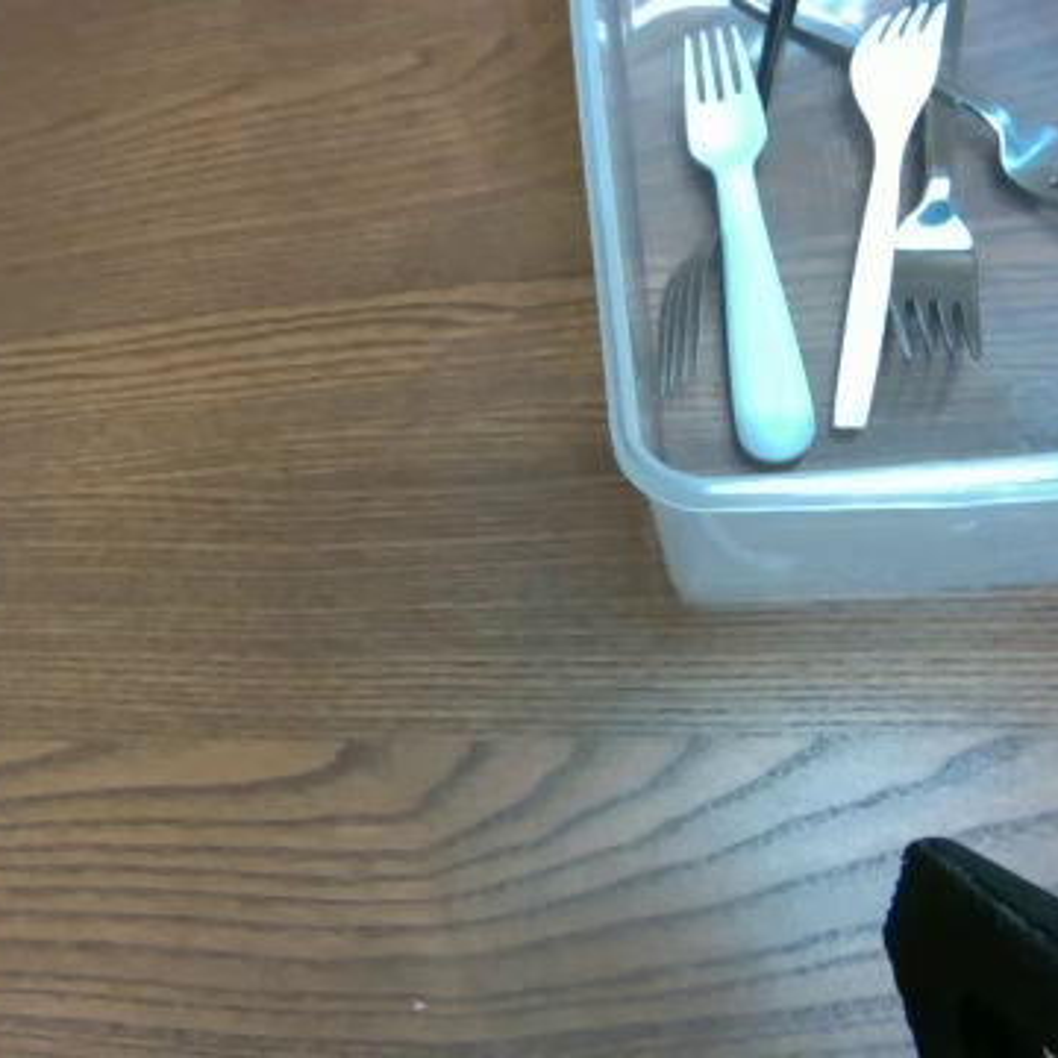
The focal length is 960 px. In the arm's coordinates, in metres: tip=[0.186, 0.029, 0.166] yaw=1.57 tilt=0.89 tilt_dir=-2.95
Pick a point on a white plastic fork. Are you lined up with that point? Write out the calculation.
White plastic fork: pixel (727, 121)
Going straight down, the gripper lands at: (575, 915)
Gap right in the image: about 0.066 m
Gap up in the image: about 0.253 m
Image right, in the arm's axes = (cos(yaw), sin(yaw)) = (cos(1.57), sin(1.57)) = (0.001, 1.000)
Image up, in the arm's axes = (-sin(yaw), cos(yaw)) = (-1.000, 0.001)
Move = gap right * image right + gap up * image up = 0.066 * (0.001, 1.000) + 0.253 * (-1.000, 0.001) = (-0.253, 0.066) m
New position = tip + move = (0.186, 0.029) + (-0.253, 0.066) = (-0.067, 0.095) m
Length of the move = sqrt((-0.253)^2 + 0.066^2) = 0.261 m
Lined up (within 0.02 m)? 0.261 >= 0.02, so no
